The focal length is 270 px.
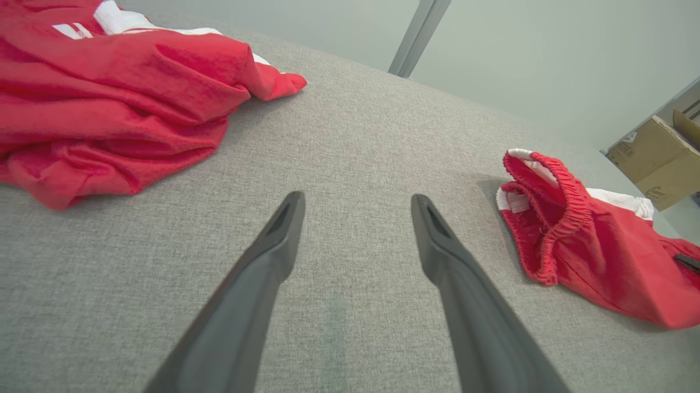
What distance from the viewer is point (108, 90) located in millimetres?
123

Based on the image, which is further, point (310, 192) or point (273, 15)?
point (273, 15)

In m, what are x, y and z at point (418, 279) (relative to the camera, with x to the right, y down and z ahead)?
(0.044, 0.059, 0.171)

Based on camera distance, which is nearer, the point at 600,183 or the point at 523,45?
the point at 600,183

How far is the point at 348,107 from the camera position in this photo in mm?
261

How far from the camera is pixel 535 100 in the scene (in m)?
0.794

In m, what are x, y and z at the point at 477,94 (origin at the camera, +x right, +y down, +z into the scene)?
(0.369, -0.272, 0.762)

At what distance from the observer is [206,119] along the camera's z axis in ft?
0.490

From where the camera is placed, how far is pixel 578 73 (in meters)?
0.729

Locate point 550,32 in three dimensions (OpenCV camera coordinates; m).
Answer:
(0.498, -0.387, 0.636)

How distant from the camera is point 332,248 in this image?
0.163 m

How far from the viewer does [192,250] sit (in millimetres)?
135

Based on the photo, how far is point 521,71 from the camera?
0.714 m

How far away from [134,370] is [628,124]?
1375 mm

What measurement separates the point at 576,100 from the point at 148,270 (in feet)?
3.583

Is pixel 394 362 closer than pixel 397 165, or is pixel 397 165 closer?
pixel 394 362

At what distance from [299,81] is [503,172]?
229 millimetres

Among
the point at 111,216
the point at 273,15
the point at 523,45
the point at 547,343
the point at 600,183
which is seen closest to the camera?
the point at 111,216

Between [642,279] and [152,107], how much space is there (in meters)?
0.349

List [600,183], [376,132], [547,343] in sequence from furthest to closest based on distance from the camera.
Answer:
[600,183] > [376,132] > [547,343]

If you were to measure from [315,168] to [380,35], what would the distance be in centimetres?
53.8

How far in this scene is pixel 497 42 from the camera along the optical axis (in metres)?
0.650

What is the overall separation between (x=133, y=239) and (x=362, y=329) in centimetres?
12.5
